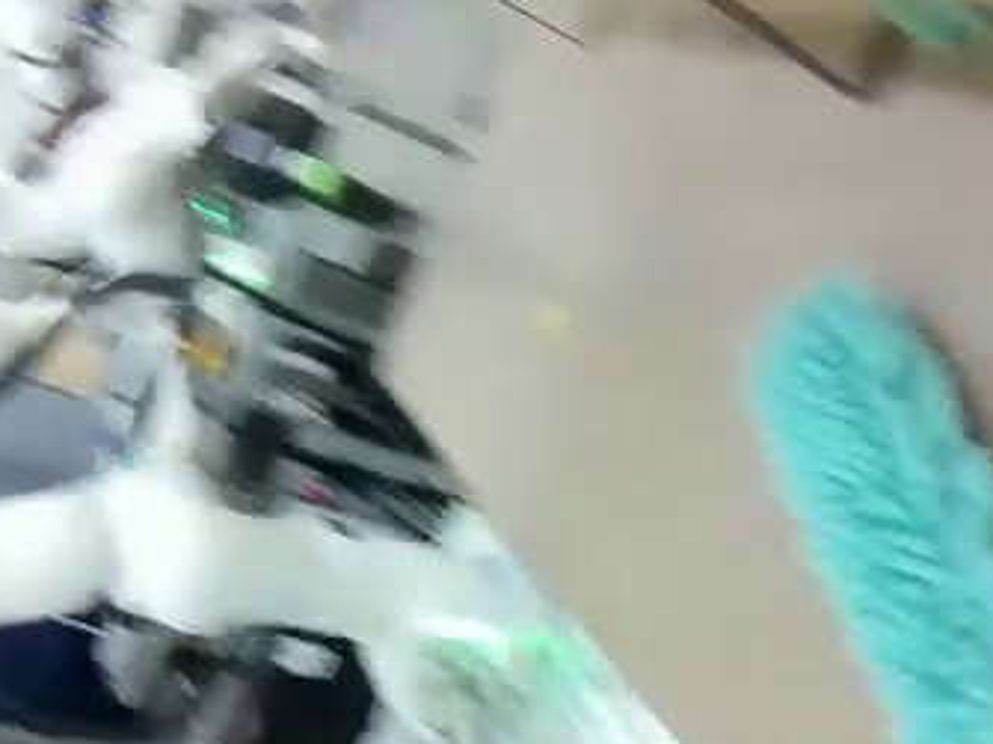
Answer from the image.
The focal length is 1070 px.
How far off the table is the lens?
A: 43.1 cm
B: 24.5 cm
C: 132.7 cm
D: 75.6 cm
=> A
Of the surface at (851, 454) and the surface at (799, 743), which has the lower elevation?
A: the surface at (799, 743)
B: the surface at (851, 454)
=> A
